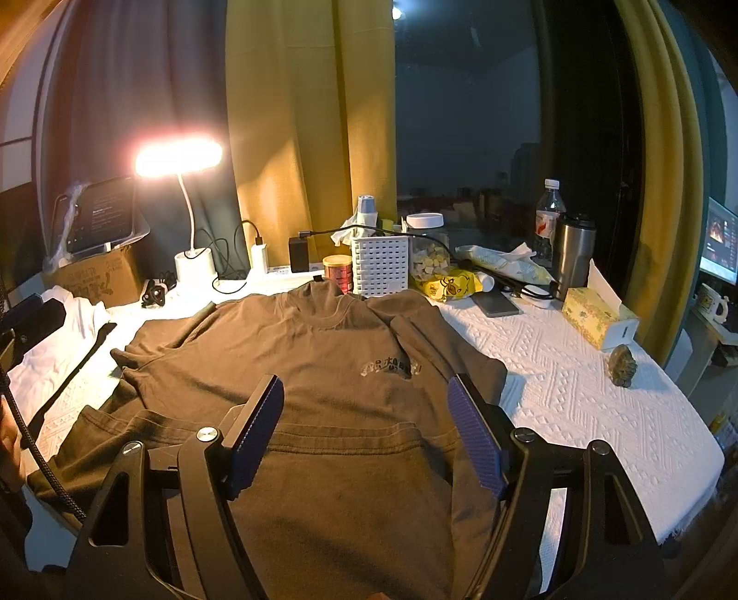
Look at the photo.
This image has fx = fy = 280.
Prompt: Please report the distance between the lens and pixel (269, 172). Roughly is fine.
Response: ~48 cm

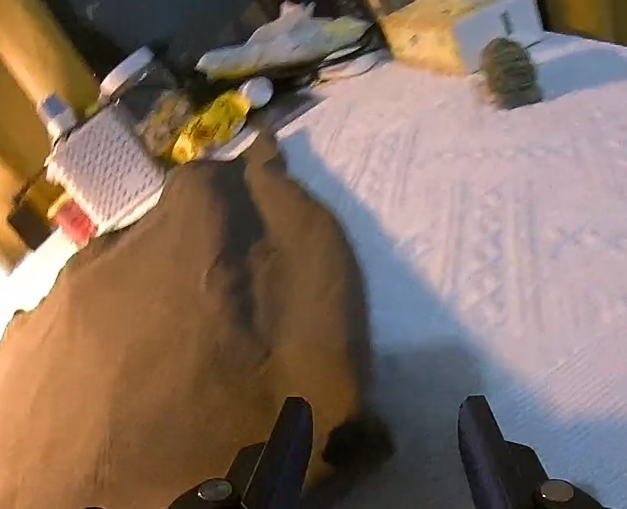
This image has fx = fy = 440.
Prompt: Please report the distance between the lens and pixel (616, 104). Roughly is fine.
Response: ~20 cm

